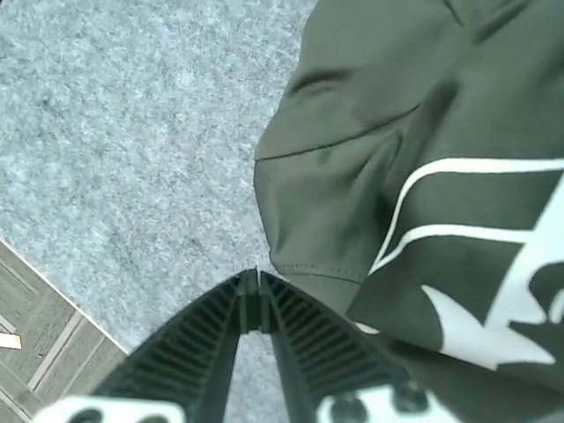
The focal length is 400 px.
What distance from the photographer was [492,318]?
92mm

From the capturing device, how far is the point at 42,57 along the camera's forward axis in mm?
210

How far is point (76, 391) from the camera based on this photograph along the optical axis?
107.0cm

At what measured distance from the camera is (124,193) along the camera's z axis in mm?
210

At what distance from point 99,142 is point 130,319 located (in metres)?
0.097

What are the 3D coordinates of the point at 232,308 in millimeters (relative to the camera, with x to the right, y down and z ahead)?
(-13, 27, 110)

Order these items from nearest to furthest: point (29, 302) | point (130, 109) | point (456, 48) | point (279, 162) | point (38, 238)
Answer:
1. point (456, 48)
2. point (279, 162)
3. point (130, 109)
4. point (38, 238)
5. point (29, 302)

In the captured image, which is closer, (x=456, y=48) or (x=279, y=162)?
(x=456, y=48)

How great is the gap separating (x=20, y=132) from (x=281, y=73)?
14.9 cm

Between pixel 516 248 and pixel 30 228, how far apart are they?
23.8 cm

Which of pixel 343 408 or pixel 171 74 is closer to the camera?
pixel 343 408

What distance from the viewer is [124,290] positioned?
21.8cm

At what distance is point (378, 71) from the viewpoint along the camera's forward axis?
16.3 centimetres

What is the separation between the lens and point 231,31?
18.6 cm

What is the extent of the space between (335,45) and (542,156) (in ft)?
0.342

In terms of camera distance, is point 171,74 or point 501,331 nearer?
point 501,331

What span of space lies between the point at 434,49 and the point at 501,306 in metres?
0.109

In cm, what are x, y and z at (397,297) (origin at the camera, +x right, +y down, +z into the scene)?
(3.1, 2.3, 10.6)

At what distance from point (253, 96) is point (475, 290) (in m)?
0.134

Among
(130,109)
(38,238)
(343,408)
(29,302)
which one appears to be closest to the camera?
(343,408)

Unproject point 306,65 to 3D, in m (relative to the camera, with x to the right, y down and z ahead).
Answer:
(0.011, -0.063, 0.171)

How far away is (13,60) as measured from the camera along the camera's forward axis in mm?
214

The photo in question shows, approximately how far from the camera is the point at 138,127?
20.3 cm
